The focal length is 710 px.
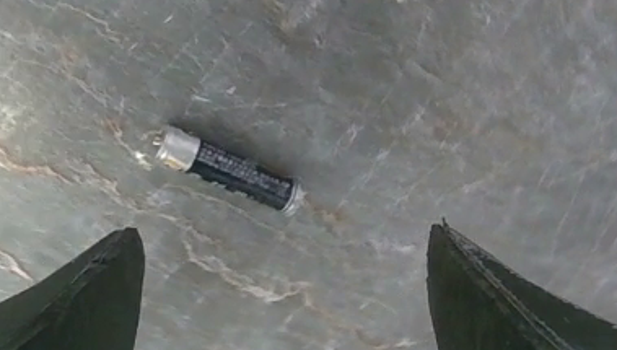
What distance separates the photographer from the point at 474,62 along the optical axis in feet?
0.638

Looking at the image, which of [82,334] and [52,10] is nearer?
[82,334]

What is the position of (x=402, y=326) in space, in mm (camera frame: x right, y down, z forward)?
(31, 50, 234)

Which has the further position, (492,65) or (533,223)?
(533,223)

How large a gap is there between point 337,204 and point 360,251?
0.019 m

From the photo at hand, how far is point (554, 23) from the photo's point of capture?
195 mm

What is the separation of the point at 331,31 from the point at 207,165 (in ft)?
0.154

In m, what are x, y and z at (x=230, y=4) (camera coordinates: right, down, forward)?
(-0.019, -0.042, 0.170)

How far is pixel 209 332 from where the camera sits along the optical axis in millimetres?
216

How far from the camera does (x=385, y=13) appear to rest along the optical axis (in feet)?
0.595

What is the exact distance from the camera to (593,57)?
203mm

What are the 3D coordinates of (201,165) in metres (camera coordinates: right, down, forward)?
(-0.028, -0.003, 0.183)

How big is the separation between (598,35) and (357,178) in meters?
0.079

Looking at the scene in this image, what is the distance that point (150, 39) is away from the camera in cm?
16.9

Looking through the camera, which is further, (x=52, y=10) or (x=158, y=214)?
(x=158, y=214)

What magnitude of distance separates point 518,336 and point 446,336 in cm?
4.1

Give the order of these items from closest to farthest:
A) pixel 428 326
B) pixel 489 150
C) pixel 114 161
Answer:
1. pixel 114 161
2. pixel 489 150
3. pixel 428 326

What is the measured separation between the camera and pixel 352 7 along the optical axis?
0.178 meters

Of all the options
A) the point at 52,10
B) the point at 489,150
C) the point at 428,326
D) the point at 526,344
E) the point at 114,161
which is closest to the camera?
the point at 526,344

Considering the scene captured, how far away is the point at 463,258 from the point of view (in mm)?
121

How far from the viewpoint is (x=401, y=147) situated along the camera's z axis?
20.1cm

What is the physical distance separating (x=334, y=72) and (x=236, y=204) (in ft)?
0.150

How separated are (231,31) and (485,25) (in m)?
0.069
